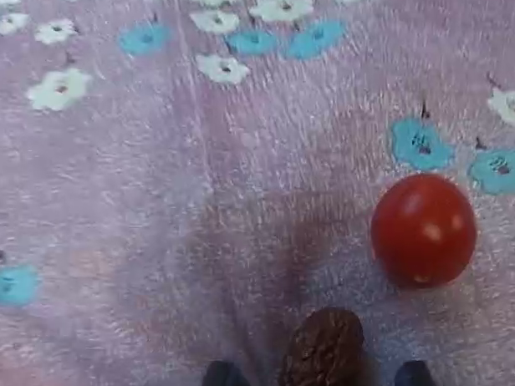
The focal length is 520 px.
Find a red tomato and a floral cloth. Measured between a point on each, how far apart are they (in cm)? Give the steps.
Red tomato: at (422, 230), depth ≈ 12.8 cm
Floral cloth: at (60, 139), depth ≈ 16.5 cm
Offset across the image ≈ 12.2 cm
Depth offset = 16.5 - 12.8 = 3.7 cm
Distance = √(offset across the image² + depth offset²) = √(12.2² + 3.7²) = 12.7 cm
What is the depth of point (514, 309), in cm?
14.5
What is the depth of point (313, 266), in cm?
14.5
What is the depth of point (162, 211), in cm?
15.1
